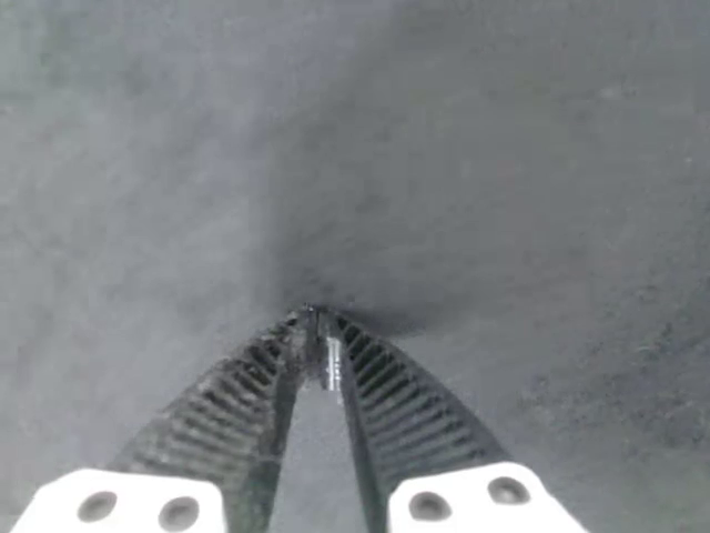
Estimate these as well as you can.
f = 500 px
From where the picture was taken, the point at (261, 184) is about 11.1 cm away.
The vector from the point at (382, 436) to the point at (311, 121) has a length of 6.4 cm.
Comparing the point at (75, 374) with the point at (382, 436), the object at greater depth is the point at (75, 374).
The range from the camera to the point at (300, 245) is 11.7 cm.
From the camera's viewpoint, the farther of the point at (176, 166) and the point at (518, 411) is the point at (518, 411).
